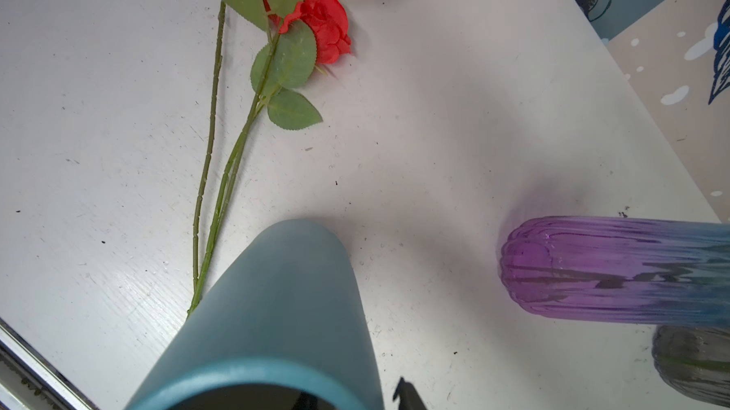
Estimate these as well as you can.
Of the vase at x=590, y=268 or the red flower at x=316, y=16, which would a left-moving sweep hit last?
Answer: The red flower.
Splitting the image down the middle, would the right piece hold less or more of the vase than the left piece?
Answer: More.
